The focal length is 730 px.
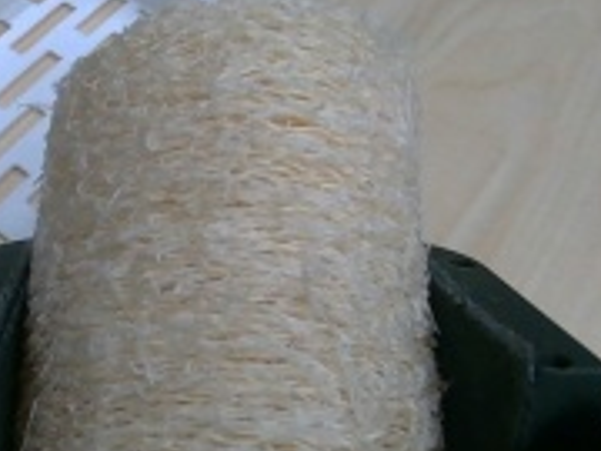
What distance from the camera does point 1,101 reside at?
0.570ft

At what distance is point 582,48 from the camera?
8.79 inches

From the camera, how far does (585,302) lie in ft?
0.598

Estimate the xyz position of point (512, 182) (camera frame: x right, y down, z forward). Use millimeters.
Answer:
(51, -11, 195)

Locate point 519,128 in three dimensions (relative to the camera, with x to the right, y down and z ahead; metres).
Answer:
(0.055, -0.025, 0.204)

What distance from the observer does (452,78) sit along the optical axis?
0.209 metres

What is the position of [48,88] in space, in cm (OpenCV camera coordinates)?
(-6.4, -3.5, 17.8)

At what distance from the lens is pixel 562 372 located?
68 mm

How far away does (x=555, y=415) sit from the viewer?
0.227ft

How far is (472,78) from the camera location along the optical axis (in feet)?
0.689

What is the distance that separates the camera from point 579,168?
202mm

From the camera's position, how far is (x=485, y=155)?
19.8 cm
